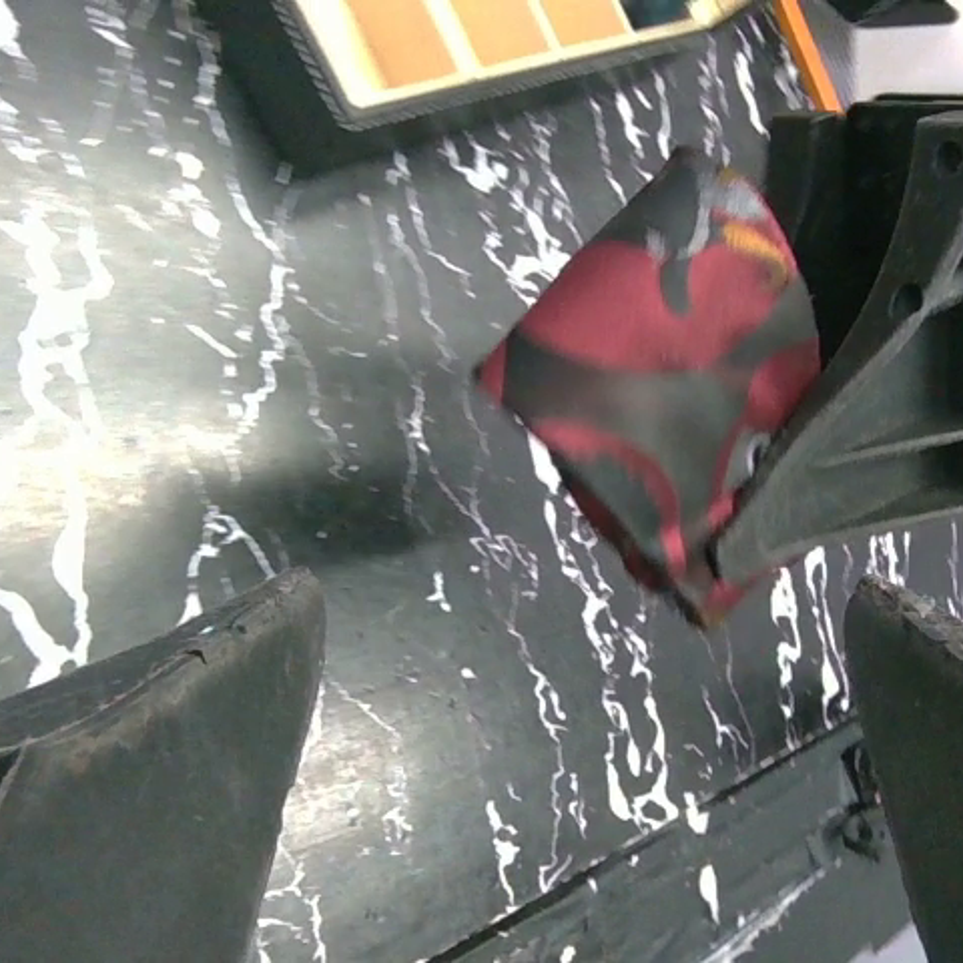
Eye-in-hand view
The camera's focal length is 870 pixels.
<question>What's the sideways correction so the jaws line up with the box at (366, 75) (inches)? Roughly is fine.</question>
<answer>3 inches left</answer>
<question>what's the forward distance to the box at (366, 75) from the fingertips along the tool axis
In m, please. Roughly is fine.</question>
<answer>approximately 0.23 metres</answer>
